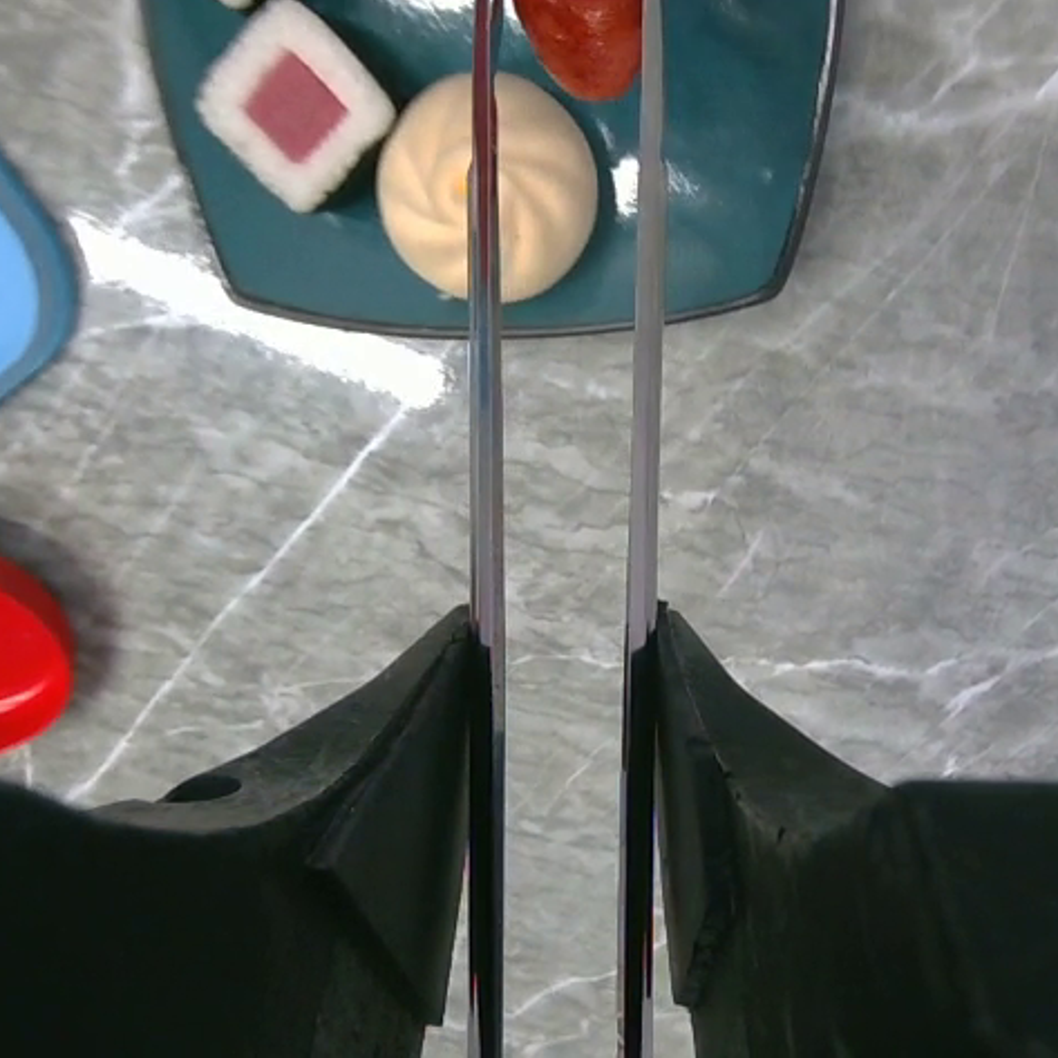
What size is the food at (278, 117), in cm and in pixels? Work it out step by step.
True size ≈ 4.0 cm
Endpoints: (240, 156), (346, 50)
Apparent size = √((346 - 240)² + (156 - 50)²) = 150 px
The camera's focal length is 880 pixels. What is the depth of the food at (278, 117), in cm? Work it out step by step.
Depth = focal length × true size / apparent size = 880 × 4.0 / 150 = 23.5 cm
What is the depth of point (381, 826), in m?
0.061
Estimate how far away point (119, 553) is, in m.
0.337
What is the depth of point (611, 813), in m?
0.354
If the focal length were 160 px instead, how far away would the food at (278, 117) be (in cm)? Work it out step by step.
Depth = focal length × true size / apparent size = 160 × 4.0 / 150 = 4.3 cm
